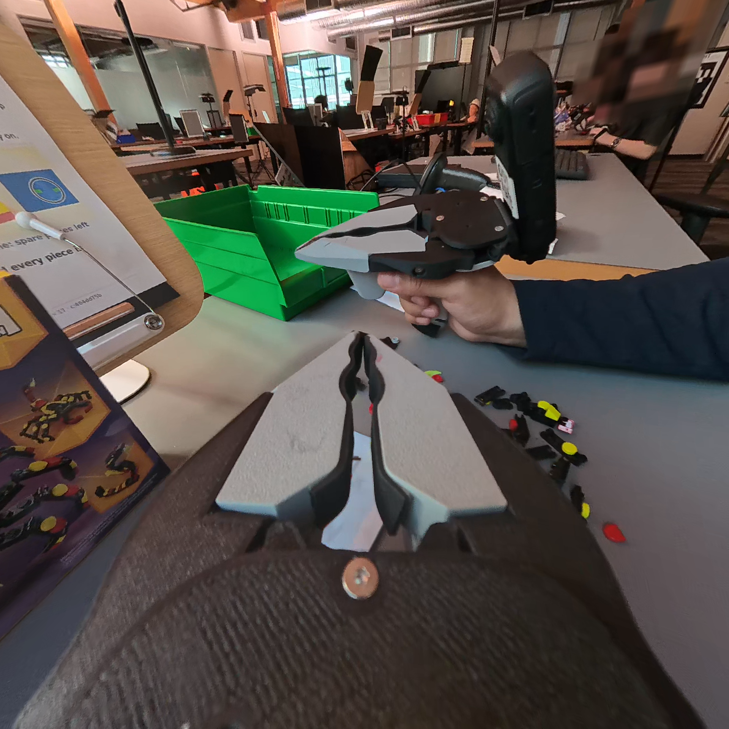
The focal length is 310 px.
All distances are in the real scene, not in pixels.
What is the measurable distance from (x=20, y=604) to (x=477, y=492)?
21.9 cm

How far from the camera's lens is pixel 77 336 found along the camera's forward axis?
201mm

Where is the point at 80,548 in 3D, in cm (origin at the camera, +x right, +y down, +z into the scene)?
(-15.2, 9.8, 16.3)

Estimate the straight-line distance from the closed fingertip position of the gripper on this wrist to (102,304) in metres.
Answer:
0.20

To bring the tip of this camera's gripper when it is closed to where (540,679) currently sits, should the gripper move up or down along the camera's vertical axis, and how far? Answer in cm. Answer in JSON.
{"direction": "down", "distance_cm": 5.6}

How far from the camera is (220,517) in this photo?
0.205 feet

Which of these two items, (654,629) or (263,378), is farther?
(263,378)

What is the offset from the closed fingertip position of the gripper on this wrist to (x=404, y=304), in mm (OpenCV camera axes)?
(37, -41, 132)

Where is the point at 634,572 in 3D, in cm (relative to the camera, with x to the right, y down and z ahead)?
(13.2, 10.2, 15.0)

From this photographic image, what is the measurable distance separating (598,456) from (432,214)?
0.674 ft

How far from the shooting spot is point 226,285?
38.4 centimetres

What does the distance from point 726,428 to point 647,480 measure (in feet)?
0.29

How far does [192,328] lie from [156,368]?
7.2 centimetres

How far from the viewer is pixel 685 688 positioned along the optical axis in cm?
11.9

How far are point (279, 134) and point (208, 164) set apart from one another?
4.379ft

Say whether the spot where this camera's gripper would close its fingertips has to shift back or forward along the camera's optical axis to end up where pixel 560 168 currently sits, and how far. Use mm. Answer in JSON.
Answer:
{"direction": "forward", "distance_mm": 638}

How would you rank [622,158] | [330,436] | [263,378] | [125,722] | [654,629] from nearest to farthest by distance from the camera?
[125,722]
[330,436]
[654,629]
[263,378]
[622,158]

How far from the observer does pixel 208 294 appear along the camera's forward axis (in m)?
0.43

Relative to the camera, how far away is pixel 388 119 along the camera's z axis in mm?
3561

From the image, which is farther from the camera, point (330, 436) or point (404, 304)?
point (404, 304)

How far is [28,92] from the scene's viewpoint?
208 millimetres

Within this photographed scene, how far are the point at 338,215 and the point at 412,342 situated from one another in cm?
26.6

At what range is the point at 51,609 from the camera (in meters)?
0.15

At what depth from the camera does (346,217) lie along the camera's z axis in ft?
1.49

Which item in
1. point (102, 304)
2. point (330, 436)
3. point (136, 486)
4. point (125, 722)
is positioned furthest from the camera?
point (102, 304)

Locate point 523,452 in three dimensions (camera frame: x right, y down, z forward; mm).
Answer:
(40, 22, 76)

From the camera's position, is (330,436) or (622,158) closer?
(330,436)
